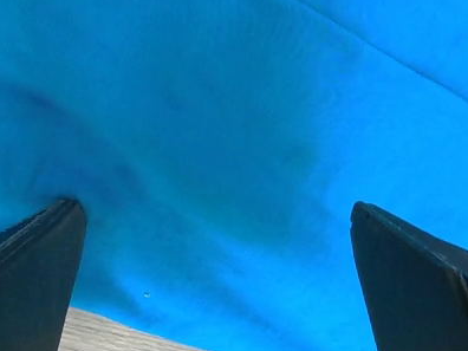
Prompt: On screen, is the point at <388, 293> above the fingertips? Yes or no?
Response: no

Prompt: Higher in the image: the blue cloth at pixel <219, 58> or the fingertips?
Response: the blue cloth at pixel <219, 58>

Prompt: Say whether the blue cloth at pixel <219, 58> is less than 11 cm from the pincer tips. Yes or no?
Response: yes

